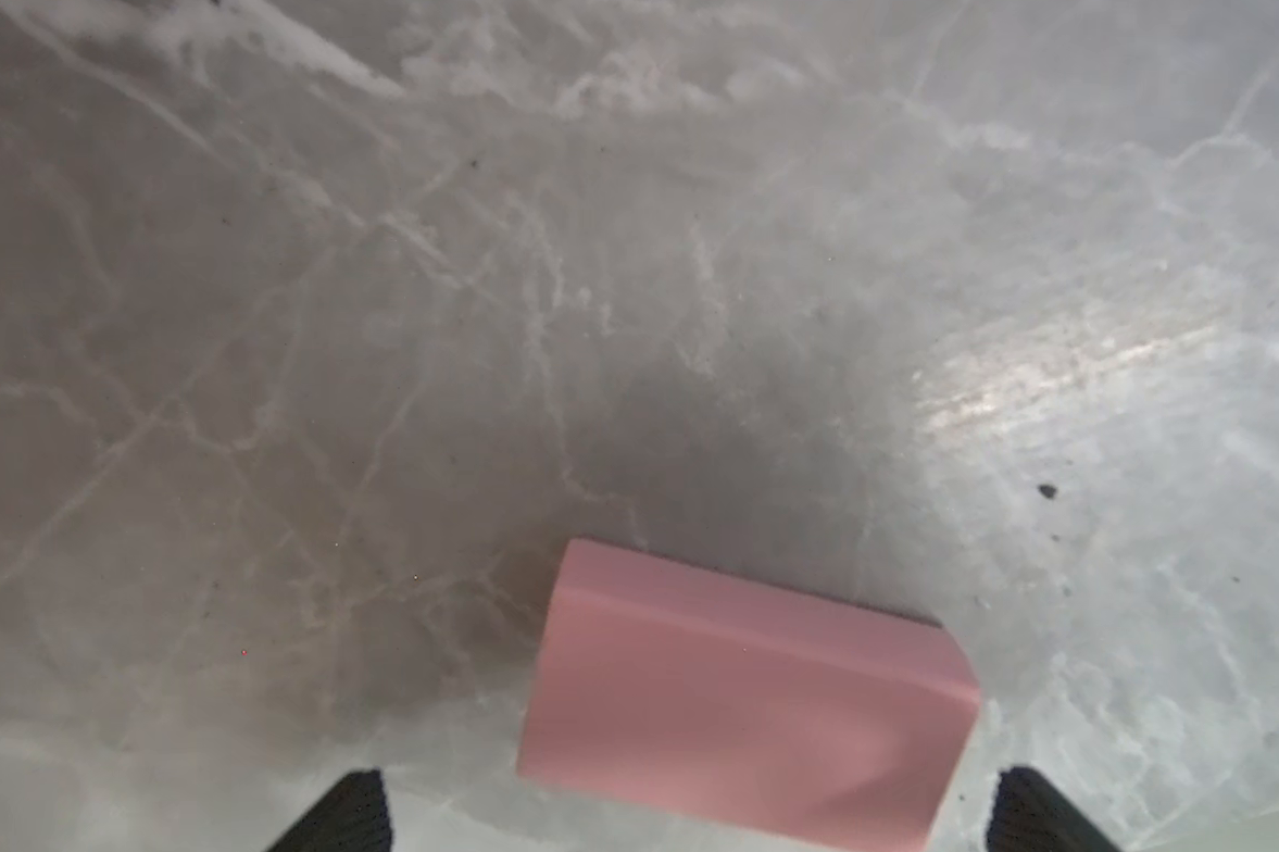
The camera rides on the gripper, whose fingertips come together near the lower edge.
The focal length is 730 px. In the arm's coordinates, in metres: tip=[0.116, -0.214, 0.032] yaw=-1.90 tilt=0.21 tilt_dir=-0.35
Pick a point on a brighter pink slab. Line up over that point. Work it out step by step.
Brighter pink slab: at (736, 701)
Spot straight below the gripper: (685, 765)
Offset right in the image ≈ 0.007 m
Offset up in the image ≈ 0.010 m
Image right, in the arm's axes = (cos(yaw), sin(yaw)) = (cos(-1.90), sin(-1.90)) = (-0.323, -0.946)
Image up, in the arm's axes = (-sin(yaw), cos(yaw)) = (0.946, -0.323)
Move = offset right · image right + offset up · image up = 0.007 · (-0.323, -0.946) + 0.010 · (0.946, -0.323) = (0.007, -0.010) m
Target = tip + move = (0.116, -0.214) + (0.007, -0.010) = (0.123, -0.224) m
Distance to move = √(0.007² + (-0.010)²) = 0.012 m
Lined up already (within 0.02 m)? 0.012 < 0.02, so yes
